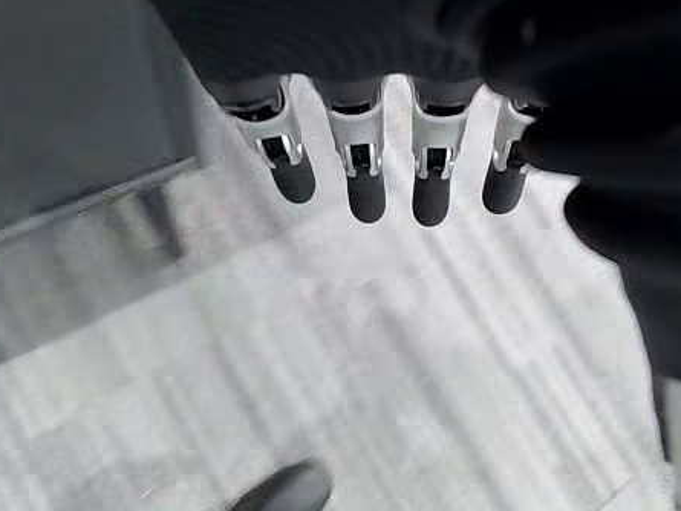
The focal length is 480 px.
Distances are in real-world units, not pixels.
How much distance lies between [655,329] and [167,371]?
597 millimetres

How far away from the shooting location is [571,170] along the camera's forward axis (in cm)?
6.7

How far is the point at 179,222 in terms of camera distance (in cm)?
66.3

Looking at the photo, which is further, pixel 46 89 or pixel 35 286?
pixel 35 286

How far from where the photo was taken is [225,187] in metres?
0.686

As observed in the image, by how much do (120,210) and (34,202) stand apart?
27.2cm

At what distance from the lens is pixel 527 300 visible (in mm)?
687

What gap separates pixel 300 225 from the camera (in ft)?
2.235

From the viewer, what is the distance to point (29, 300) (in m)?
0.612

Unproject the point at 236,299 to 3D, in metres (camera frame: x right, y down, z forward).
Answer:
(-0.132, 0.058, 0.638)

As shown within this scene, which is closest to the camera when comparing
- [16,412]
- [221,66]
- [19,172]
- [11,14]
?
[221,66]

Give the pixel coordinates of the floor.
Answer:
(412, 348)

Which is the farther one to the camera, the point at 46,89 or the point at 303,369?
the point at 303,369

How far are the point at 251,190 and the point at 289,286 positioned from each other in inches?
5.81

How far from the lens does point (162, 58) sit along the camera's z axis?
12.93 inches

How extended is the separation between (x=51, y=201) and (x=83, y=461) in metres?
0.322

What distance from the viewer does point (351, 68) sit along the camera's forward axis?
0.092 meters

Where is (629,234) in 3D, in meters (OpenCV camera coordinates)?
(0.044, -0.003, 0.068)
